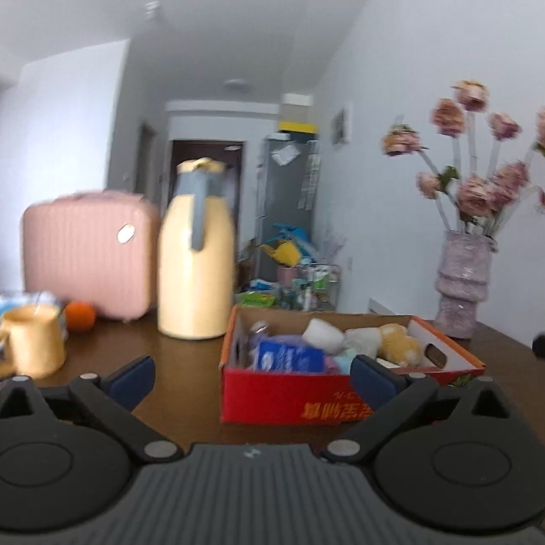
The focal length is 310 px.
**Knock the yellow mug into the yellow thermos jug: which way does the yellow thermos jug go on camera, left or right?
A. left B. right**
B

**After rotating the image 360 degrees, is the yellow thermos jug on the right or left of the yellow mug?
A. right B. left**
A

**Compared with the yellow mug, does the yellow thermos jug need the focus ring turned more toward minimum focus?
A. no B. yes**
A

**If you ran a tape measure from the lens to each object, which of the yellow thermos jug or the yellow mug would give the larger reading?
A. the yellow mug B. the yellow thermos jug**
B

